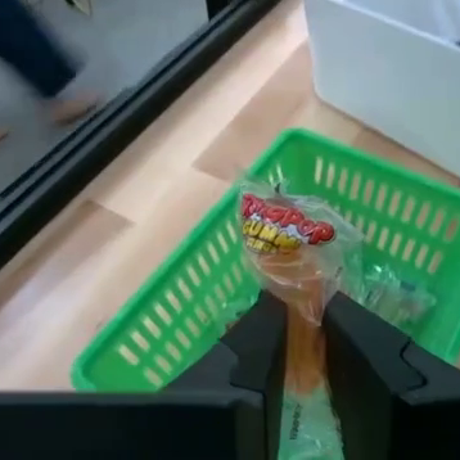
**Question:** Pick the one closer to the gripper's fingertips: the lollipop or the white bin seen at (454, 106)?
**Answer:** The lollipop

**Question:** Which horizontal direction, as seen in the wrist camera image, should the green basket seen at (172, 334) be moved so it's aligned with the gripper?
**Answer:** Right

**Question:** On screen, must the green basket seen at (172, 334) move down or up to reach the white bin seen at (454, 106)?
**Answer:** Up

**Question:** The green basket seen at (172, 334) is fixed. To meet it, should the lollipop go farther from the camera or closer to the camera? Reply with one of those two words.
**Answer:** Farther

